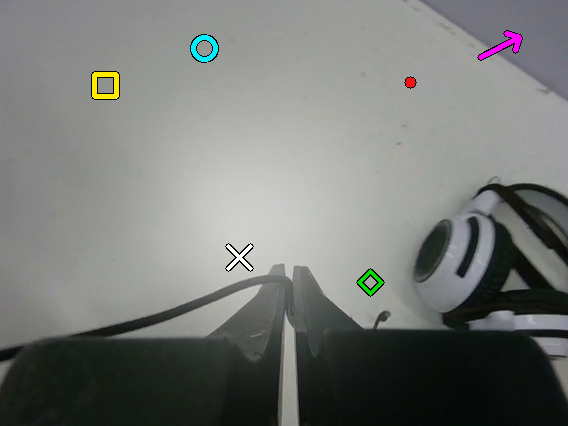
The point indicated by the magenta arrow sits 45.8 cm from the camera.
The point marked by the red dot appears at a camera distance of 47.3 cm.
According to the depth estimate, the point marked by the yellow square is 46.9 cm from the camera.
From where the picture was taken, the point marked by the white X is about 39.5 cm away.
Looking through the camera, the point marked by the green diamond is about 38.6 cm away.
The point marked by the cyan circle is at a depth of 49.0 cm.
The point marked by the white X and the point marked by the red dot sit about 31.1 cm from each other.
